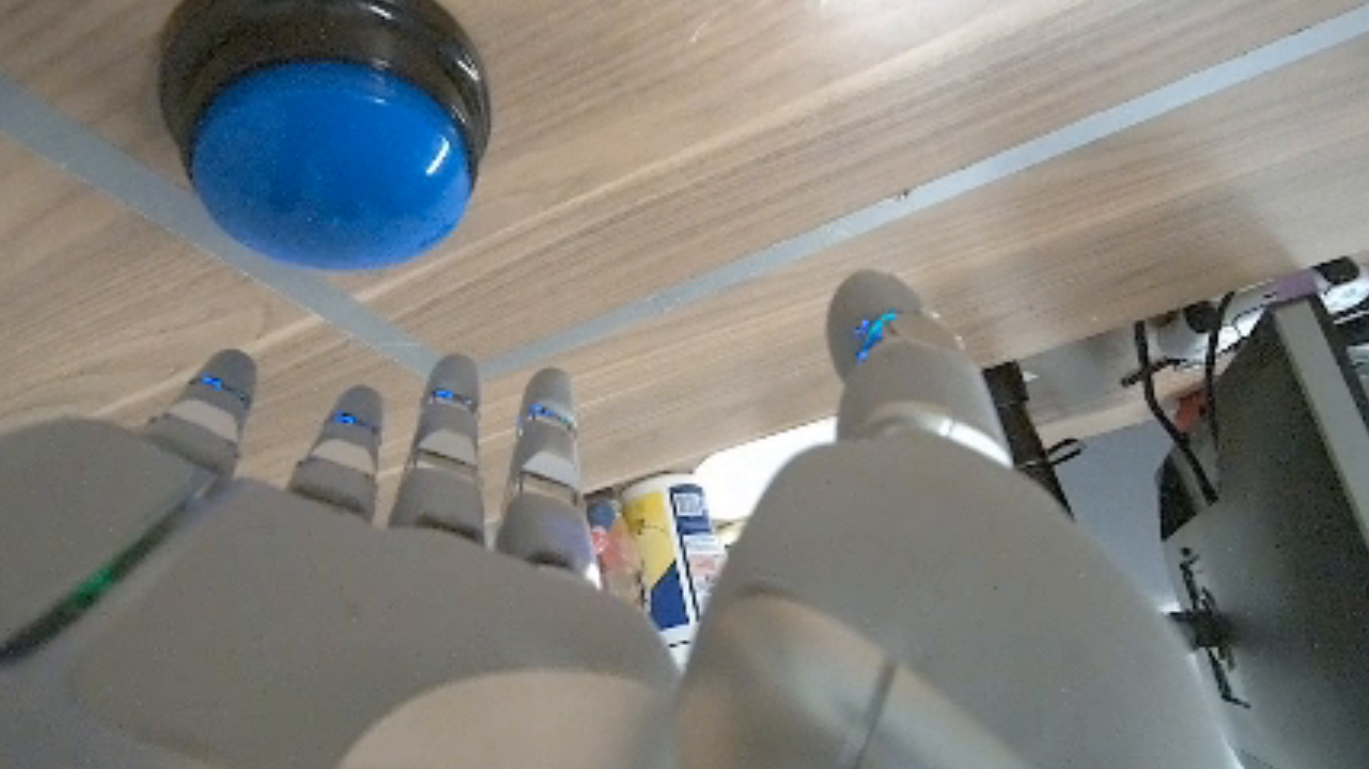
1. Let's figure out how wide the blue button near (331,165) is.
2.7 in.
